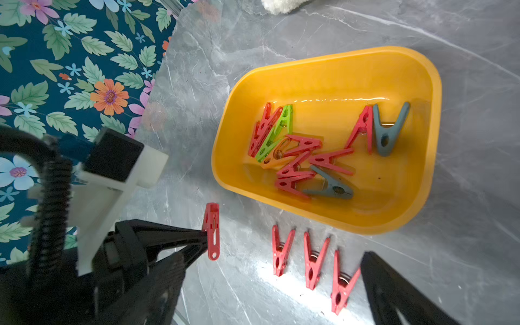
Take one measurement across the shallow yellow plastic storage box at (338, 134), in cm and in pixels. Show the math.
Physical size ≈ 23.6 cm
Opposite edges: (221, 118), (436, 148)
Apparent size = √((436 - 221)² + (148 - 118)²) = 217 px
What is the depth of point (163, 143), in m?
0.47
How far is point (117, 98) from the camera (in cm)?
58.5
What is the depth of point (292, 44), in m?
0.32
